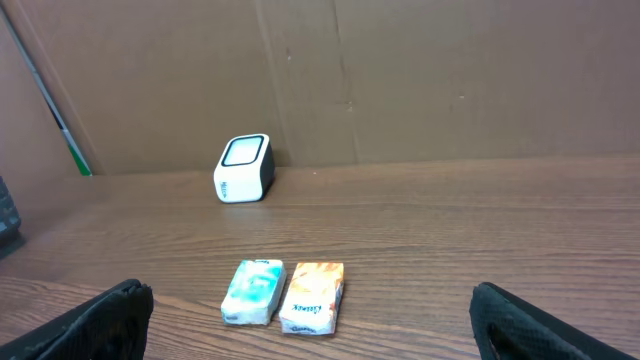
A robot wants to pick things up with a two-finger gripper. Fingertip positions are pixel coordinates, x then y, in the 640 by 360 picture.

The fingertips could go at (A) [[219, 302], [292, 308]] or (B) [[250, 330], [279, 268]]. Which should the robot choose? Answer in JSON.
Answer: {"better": "B", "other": "blocked"}

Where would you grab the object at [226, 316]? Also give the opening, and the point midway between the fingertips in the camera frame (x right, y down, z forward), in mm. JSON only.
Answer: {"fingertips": [[239, 330], [287, 270]], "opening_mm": 90, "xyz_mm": [-56, 130, 353]}

